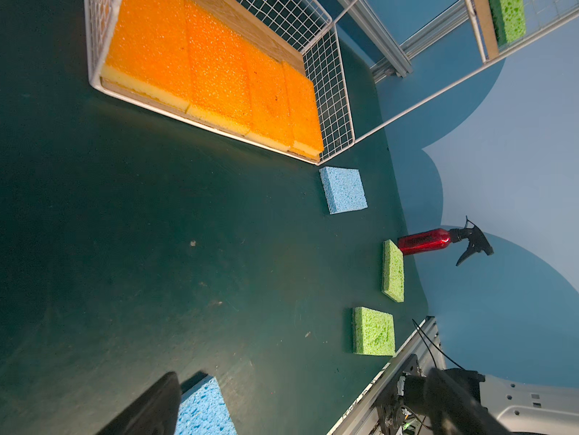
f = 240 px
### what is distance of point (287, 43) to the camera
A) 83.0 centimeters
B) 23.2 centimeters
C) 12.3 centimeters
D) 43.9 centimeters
D

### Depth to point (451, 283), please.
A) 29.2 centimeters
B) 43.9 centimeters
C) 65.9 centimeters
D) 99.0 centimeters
C

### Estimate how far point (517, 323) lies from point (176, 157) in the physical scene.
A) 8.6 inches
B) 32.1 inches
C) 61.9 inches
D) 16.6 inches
B

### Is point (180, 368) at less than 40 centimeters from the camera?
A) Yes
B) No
A

